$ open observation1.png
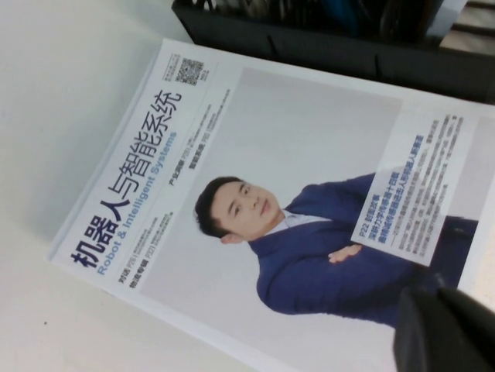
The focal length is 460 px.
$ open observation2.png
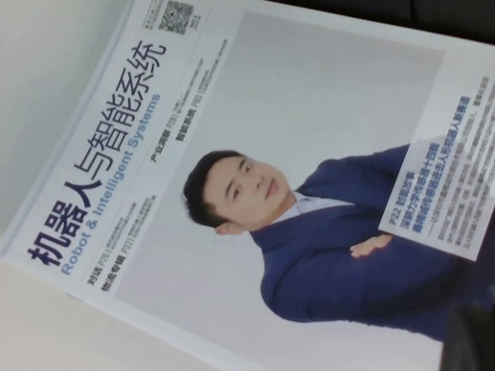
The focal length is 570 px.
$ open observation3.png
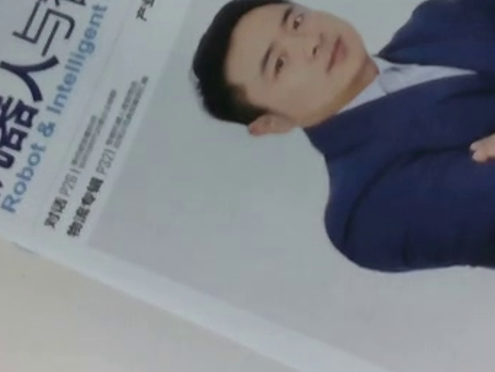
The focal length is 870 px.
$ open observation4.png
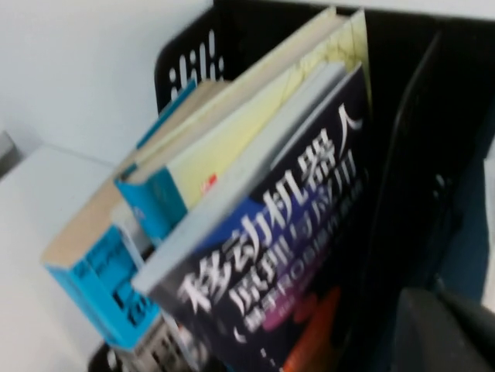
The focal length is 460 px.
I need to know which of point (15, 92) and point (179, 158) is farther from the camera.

point (15, 92)

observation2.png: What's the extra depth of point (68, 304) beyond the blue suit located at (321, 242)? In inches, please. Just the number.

2.7

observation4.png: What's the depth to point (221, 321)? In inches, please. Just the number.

10.2

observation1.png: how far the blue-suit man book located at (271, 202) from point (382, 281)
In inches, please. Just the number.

3.7

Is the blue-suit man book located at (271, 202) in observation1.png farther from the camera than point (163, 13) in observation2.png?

no

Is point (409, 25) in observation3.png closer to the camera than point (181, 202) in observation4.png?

no

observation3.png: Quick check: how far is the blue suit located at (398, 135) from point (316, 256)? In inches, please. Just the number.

1.9

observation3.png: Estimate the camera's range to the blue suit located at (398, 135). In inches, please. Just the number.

11.2

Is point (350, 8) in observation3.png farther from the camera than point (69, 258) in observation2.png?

no

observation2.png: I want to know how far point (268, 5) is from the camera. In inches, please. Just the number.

14.5

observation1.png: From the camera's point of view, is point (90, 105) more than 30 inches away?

no

